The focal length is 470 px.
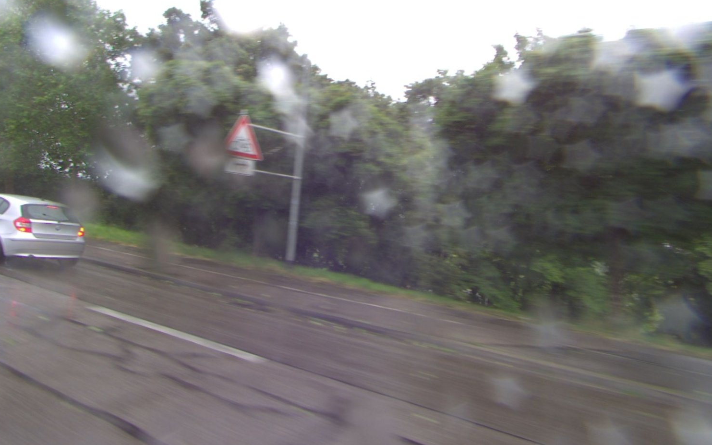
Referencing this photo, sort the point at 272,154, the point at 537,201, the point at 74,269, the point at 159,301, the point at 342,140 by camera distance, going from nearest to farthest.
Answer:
the point at 159,301
the point at 74,269
the point at 537,201
the point at 342,140
the point at 272,154

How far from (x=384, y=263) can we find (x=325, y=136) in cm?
909

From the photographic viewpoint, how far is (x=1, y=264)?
8.74m

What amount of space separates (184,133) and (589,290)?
1776 cm

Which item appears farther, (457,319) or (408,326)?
(457,319)

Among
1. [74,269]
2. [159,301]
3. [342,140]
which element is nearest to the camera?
[159,301]

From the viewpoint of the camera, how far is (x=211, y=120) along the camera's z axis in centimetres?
1426

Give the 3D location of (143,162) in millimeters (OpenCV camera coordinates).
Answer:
(-9176, -2497, 19895)

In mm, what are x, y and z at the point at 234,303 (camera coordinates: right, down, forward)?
(-2382, 1523, 9102)

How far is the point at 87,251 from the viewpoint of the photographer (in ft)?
31.3

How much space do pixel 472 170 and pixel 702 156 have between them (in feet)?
13.9

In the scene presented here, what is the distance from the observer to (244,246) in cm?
2167

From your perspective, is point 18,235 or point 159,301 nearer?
point 159,301

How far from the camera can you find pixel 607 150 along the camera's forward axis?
922cm

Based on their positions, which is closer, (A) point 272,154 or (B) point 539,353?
(B) point 539,353

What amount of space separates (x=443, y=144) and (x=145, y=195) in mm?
18290

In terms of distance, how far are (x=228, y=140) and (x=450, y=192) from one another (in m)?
5.68

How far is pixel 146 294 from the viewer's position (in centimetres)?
838

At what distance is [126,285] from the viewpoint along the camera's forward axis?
9039 millimetres

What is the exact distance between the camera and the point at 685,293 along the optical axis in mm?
25057

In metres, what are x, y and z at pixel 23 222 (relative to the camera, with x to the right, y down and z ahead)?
(-6.42, -0.02, 8.76)

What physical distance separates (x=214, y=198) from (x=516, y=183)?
9124 millimetres

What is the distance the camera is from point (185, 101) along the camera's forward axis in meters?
12.3
